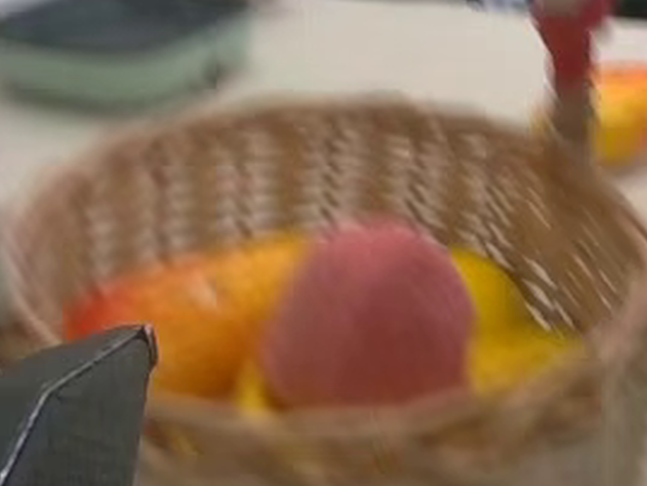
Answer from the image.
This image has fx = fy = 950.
The difference in camera distance, point 309,186 minus point 631,422, is 136 millimetres.
The camera is separated from point 386,186 by 376 millimetres.
As far as I can tell, point 364,383 is 260 millimetres from the camera.
